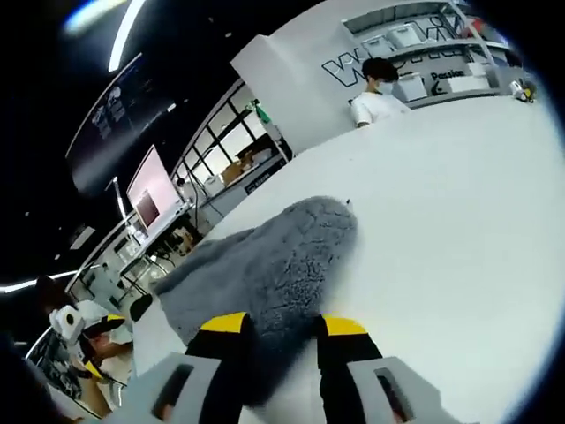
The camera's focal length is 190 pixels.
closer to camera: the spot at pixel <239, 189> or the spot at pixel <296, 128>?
the spot at pixel <239, 189>

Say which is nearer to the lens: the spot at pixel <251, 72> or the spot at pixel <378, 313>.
the spot at pixel <378, 313>

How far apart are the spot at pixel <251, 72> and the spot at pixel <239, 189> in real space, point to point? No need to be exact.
2.2 m

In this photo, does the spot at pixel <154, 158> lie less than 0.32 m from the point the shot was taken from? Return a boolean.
false

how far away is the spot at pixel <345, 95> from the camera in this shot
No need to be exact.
2.3 m

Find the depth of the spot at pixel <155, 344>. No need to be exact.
0.2 m

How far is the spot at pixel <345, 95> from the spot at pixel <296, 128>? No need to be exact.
1.0 m

